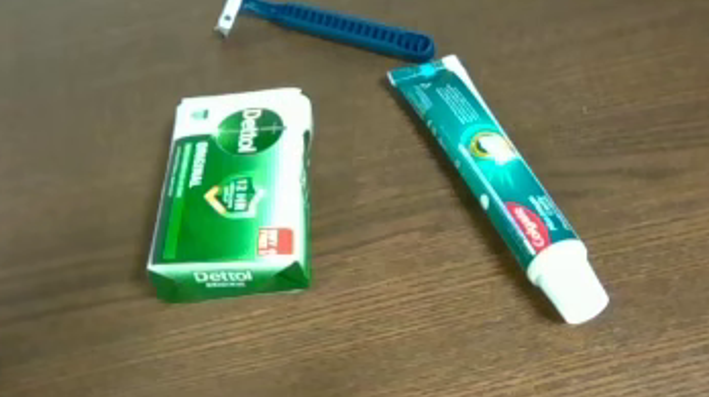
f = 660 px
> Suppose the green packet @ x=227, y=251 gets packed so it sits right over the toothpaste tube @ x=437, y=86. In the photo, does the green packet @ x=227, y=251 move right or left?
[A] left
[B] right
B
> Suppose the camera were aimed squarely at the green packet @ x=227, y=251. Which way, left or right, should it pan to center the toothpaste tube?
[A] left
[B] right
B
